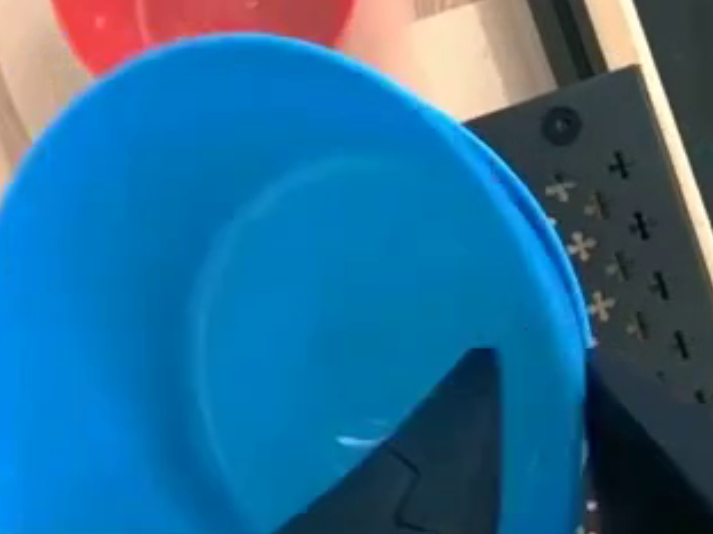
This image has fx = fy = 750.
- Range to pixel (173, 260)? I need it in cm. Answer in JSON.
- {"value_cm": 16.5}
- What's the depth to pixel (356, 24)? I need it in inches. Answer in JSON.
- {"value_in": 12.9}
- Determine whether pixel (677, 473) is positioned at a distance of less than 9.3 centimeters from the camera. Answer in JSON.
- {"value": true}
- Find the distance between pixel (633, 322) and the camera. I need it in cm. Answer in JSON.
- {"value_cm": 18.1}
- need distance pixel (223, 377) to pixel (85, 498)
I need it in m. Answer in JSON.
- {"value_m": 0.035}
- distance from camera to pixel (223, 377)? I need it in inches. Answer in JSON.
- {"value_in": 6.8}
